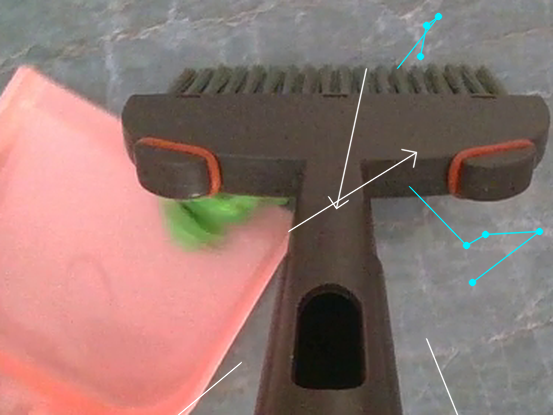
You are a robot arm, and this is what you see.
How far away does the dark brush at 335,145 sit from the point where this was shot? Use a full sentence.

The camera sees the dark brush at 335,145 at a depth of 173 mm.

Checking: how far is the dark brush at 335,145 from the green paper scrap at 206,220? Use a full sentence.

Taking depth into account, the dark brush at 335,145 and the green paper scrap at 206,220 are 103 mm apart.

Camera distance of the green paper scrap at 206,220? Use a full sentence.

The green paper scrap at 206,220 sits 261 mm from the camera.

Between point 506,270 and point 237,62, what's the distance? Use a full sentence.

Taking depth into account, point 506,270 and point 237,62 are 163 mm apart.

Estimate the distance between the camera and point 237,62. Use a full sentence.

The depth at point 237,62 is 288 mm.

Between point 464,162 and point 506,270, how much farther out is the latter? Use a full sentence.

The depth of point 506,270 exceeds that of point 464,162 by 104 mm.

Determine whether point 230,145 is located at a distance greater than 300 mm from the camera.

nope

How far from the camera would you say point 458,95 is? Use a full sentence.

Point 458,95 has a depth from the camera of 197 mm.

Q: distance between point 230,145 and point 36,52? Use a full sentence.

The actual distance between point 230,145 and point 36,52 is close to 162 mm.

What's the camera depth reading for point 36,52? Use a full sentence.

From where the picture was taken, point 36,52 is about 293 mm away.

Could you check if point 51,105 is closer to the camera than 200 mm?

nope

